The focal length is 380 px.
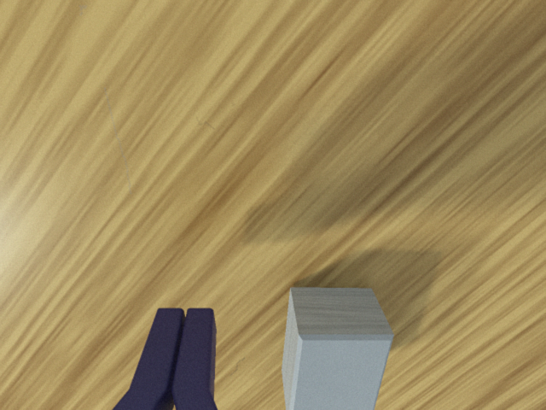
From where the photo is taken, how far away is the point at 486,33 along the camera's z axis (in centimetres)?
12.3

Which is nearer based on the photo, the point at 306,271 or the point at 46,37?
the point at 46,37

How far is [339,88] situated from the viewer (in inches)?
5.02

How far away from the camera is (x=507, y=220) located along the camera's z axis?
155 millimetres

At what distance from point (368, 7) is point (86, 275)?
14.1 centimetres

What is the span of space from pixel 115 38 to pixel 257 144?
0.055 metres

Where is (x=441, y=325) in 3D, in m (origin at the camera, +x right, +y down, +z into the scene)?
(0.078, 0.056, 0.177)

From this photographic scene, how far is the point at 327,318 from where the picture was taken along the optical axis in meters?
0.144

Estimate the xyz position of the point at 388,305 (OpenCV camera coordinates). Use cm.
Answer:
(5.2, 4.5, 16.9)

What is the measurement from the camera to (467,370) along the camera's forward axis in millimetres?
191

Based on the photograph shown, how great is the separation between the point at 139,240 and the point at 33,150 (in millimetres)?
47

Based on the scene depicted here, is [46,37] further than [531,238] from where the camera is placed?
No

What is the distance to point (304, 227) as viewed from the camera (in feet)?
0.490

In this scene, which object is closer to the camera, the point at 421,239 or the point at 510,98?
the point at 510,98

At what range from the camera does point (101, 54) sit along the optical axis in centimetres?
11.8

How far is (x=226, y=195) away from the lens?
5.56 inches

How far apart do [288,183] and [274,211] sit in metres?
0.013

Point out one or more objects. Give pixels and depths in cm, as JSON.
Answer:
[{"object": "block", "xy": [334, 348], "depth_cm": 13.7}]
